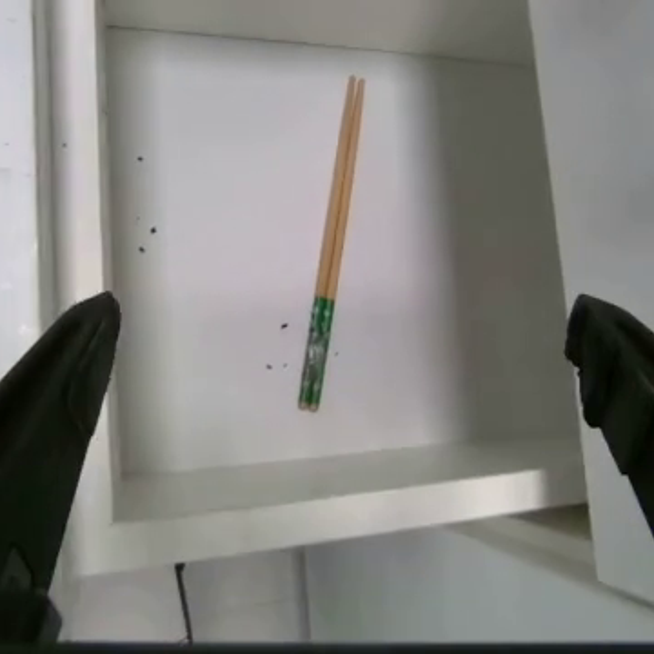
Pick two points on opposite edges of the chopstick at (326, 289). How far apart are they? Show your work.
Physical size: about 22.8 cm
Opposite edges: (307, 410), (359, 80)
Size in the image = sqrt((359 - 307)^2 + (410 - 80)^2) = 334 px
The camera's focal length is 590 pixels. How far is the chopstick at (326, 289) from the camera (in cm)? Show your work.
Distance = focal length * physical size / size in the image = 590 * 22.8 / 334 = 40.3 cm
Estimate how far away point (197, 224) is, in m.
0.375
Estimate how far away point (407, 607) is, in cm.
38.3
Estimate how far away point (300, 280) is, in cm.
38.3
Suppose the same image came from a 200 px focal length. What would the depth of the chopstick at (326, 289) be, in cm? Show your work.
Distance = focal length * physical size / size in the image = 200 * 22.8 / 334 = 13.7 cm
